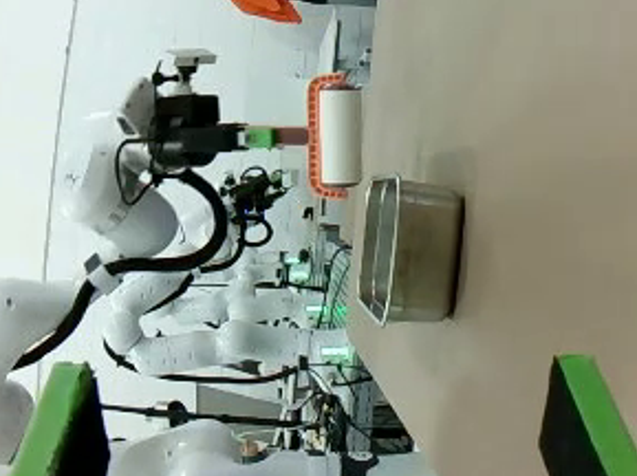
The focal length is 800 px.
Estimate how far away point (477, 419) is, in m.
0.534
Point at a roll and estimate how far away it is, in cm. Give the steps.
Location: (340, 106)
Edge pixels: (339, 89), (339, 184)
Size in pixels = 184 − 89 = 95 px
Actual size ≈ 9.9 cm
Depth = focal length × actual size ÷ size in pixels = 800 × 9.9 ÷ 95 = 83.4 cm
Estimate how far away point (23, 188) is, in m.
4.616
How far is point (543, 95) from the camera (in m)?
0.485
